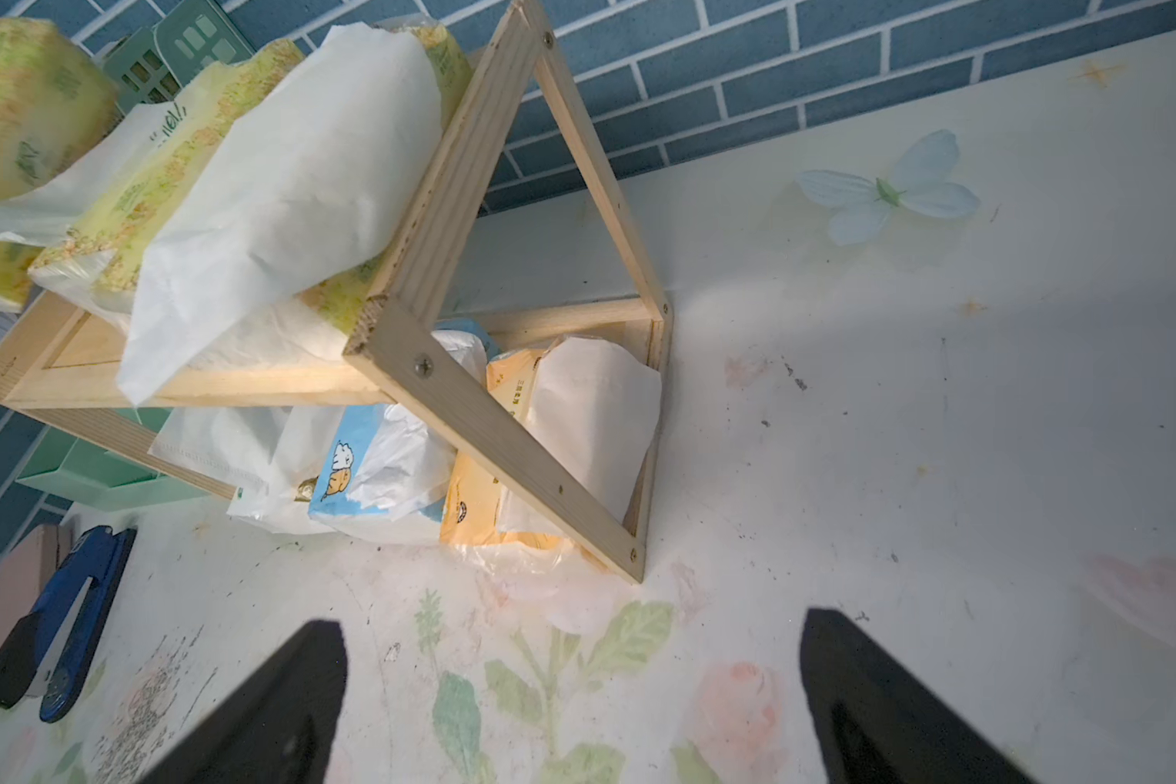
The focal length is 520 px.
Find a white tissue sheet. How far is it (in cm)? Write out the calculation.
Pixel: (292, 208)
Edges: (119, 371), (431, 67)
Span in the image = √((431 − 119)² + (371 − 67)²) = 436 px
True span ≈ 12.2 cm
Distance from the camera = focal length × true span ÷ span in the image = 520 × 12.2 ÷ 436 = 14.6 cm
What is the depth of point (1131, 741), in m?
0.198
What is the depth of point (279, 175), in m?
0.143
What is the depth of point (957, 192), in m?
0.353
